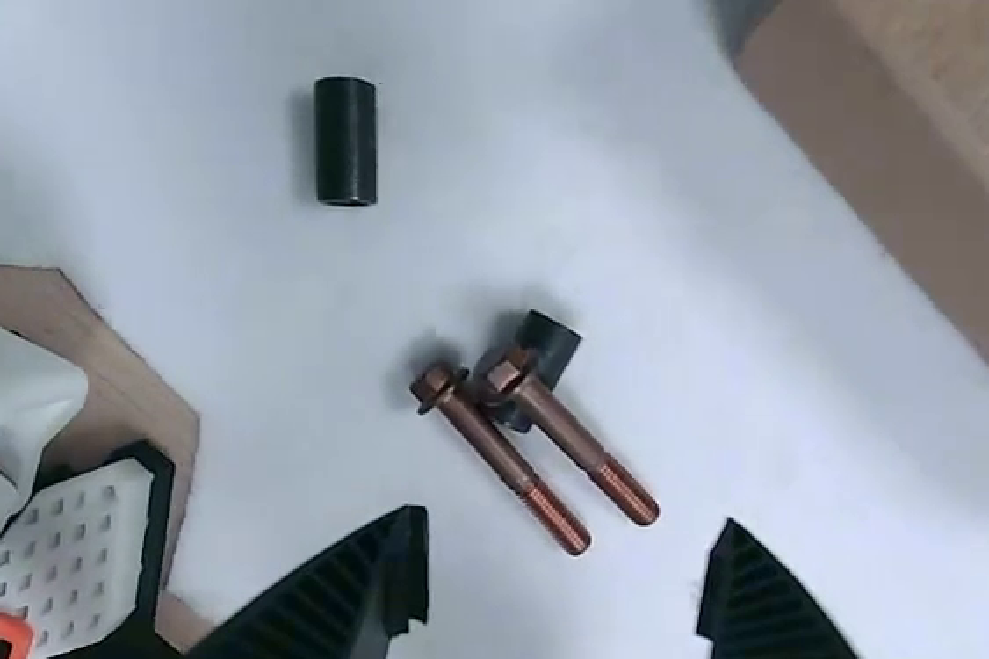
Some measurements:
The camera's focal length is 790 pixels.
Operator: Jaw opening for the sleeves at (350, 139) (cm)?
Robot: 1.7 cm.
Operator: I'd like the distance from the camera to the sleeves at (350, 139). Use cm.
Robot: 21.8 cm.
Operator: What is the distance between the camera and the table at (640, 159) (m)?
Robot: 0.225 m.
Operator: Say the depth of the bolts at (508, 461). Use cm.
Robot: 23.0 cm.
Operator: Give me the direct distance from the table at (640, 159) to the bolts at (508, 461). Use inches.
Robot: 3.7 in.
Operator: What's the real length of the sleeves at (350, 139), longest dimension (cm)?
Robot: 3.4 cm.
